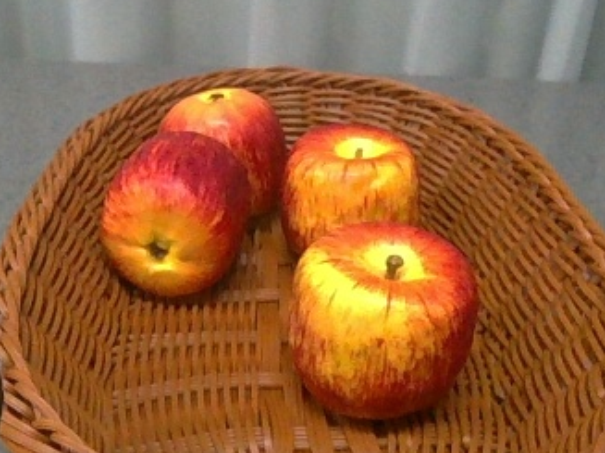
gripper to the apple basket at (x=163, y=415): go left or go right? Left, as far as I can tell.
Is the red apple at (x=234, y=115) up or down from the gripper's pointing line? In the gripper's frame, pointing straight at the red apple at (x=234, y=115) requires the gripper to move down.
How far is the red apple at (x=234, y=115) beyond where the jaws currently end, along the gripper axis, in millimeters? I'd say 268 millimeters.
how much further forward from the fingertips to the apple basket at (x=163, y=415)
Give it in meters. Roughly 0.125 meters.
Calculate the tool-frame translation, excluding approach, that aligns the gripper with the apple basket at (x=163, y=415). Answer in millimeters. Move 34 millimeters to the left and 138 millimeters down.
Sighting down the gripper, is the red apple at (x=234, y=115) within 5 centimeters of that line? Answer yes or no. No
